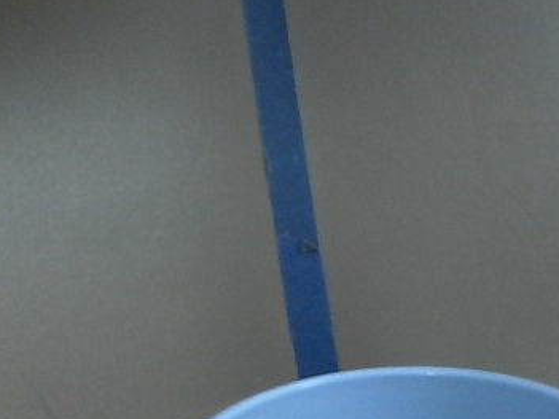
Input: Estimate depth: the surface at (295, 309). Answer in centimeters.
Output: ~18 cm
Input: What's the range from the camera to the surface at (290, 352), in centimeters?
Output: ~18 cm
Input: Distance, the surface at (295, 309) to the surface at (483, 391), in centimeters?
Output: ~5 cm
